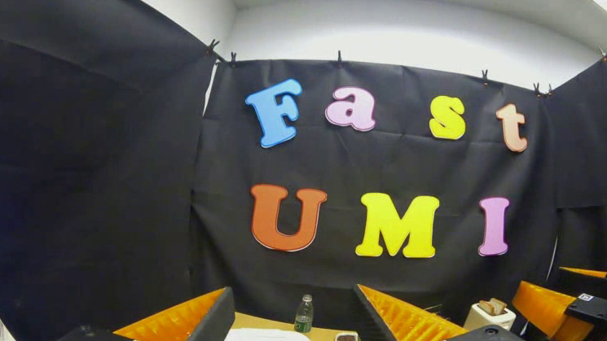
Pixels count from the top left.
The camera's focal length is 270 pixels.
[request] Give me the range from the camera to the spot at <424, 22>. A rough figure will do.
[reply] I'd estimate 153 centimeters.
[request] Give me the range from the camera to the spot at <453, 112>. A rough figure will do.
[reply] I'd estimate 99 centimeters.
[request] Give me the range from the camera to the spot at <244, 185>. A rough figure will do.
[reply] I'd estimate 105 centimeters.
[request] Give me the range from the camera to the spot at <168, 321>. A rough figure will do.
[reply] I'd estimate 9 centimeters.
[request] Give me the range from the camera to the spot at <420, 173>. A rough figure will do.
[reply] I'd estimate 98 centimeters.
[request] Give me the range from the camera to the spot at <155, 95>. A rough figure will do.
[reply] I'd estimate 82 centimeters.
